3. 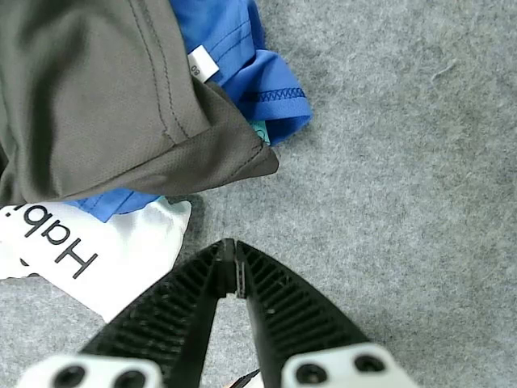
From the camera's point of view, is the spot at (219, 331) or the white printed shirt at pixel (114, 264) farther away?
spot at (219, 331)
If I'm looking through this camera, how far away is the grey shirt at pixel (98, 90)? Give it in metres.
0.164
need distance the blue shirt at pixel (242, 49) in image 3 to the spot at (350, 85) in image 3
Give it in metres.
0.087
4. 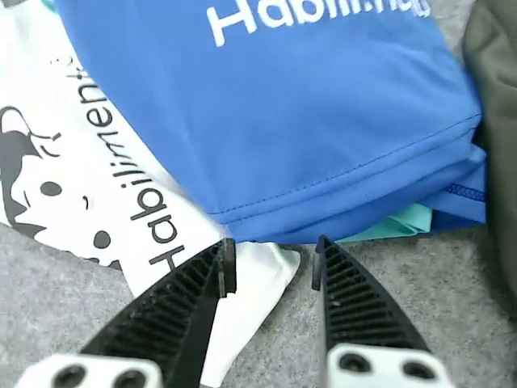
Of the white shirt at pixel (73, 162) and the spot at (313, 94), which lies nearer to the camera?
spot at (313, 94)
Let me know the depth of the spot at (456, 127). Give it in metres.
0.155
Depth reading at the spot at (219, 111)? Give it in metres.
0.154
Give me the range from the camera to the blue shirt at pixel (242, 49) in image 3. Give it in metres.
0.185
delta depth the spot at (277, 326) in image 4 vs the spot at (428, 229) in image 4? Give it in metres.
0.032
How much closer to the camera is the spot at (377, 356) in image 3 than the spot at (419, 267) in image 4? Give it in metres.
0.140
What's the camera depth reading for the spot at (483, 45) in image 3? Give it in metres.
0.229
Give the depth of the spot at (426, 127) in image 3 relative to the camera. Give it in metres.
0.241
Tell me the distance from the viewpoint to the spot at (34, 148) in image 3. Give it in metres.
0.166
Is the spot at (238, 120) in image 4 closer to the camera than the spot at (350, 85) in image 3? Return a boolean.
True
